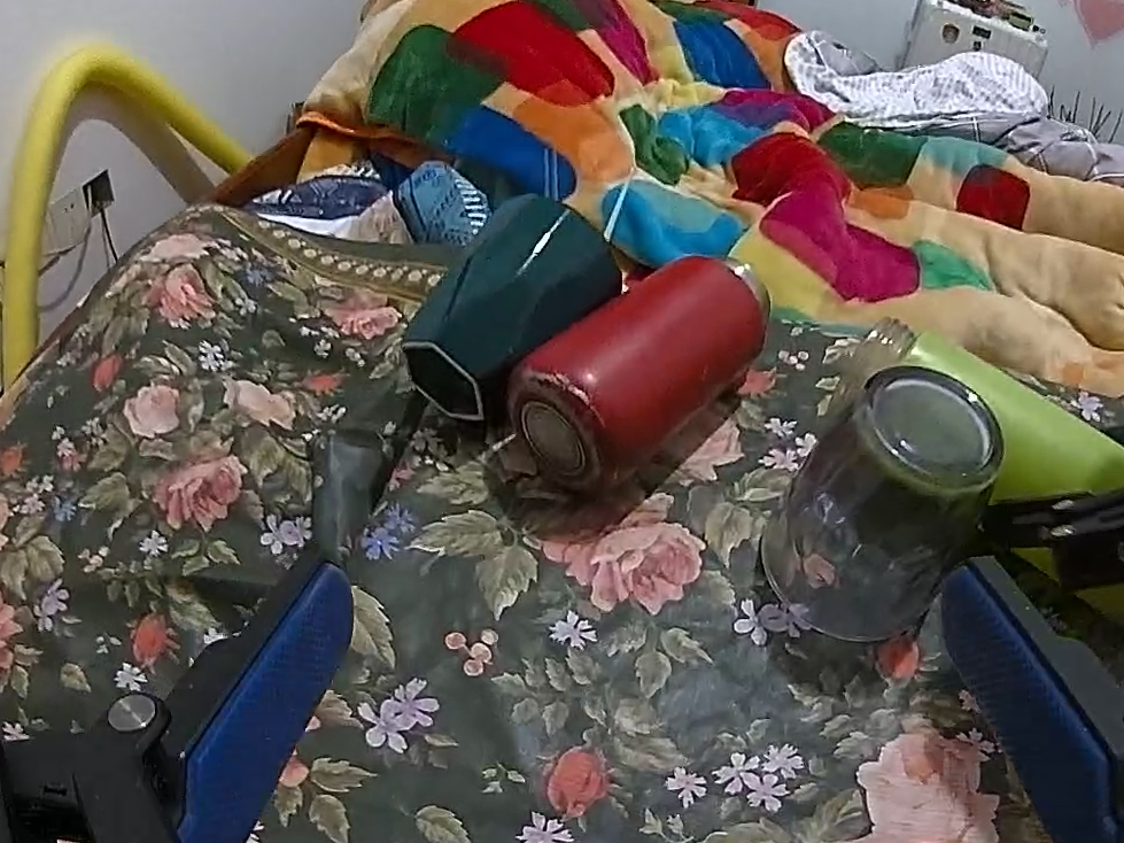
Q: The red cup located at <646, 371> width?
A: 0.059 meters.
Q: How far apart are the red cup located at <646, 371> and the patchwork quilt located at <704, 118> in real space, point to point?
A: 0.618 meters.
Q: The dark green cup located at <509, 302> — depth?
A: 0.274 meters.
Q: How far off is the patchwork quilt from whoever took this picture?
A: 0.801 meters.
